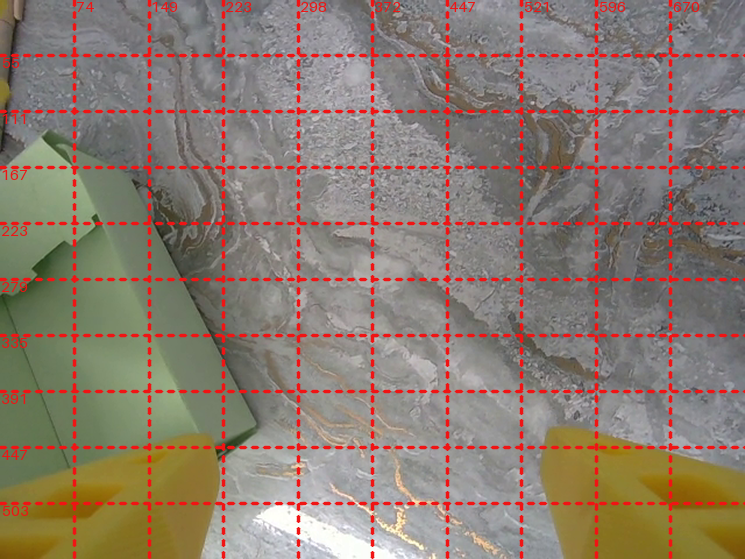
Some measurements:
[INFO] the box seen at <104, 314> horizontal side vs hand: Left
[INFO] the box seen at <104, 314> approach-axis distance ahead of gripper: 12.9 centimetres
